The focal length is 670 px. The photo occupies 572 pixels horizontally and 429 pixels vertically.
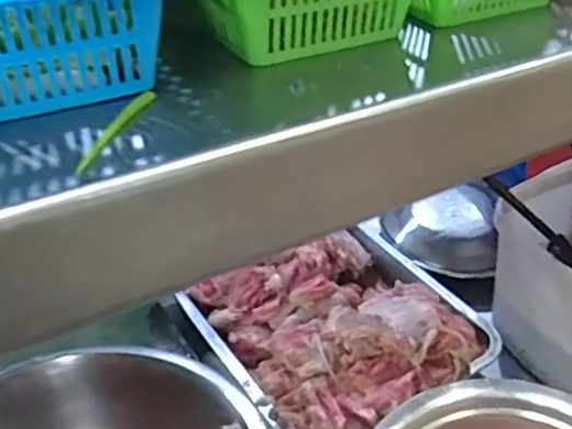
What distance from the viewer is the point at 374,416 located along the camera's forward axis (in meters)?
0.62

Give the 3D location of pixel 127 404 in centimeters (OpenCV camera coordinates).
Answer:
(-14.4, 17.5, 64.9)

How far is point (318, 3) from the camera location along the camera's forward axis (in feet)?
0.92

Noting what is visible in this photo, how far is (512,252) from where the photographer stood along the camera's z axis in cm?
66.7

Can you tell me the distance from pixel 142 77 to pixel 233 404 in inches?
14.34

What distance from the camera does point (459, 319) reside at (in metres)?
0.73

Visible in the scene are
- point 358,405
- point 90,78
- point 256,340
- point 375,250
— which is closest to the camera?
point 90,78

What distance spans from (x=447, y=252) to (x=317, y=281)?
202mm

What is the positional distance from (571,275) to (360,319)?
21.4cm

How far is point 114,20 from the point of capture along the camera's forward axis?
0.24 m

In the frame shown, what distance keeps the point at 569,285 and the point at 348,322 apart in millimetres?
221

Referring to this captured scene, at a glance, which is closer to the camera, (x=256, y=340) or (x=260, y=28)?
(x=260, y=28)

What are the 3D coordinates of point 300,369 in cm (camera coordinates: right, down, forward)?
(1.7, 15.4, 67.4)

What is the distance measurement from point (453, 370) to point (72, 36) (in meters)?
0.53

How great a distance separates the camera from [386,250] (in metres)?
0.84

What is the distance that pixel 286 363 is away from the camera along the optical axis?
0.68 metres

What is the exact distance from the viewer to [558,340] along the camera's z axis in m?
0.64

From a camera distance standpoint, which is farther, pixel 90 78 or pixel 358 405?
pixel 358 405

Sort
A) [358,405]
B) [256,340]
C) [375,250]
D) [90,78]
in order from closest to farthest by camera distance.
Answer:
1. [90,78]
2. [358,405]
3. [256,340]
4. [375,250]

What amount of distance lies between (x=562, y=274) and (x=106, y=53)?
0.49m

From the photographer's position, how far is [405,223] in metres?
0.91

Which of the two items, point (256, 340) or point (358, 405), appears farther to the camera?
point (256, 340)

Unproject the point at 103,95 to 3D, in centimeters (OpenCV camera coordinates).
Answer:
(-6.7, -4.5, 26.0)
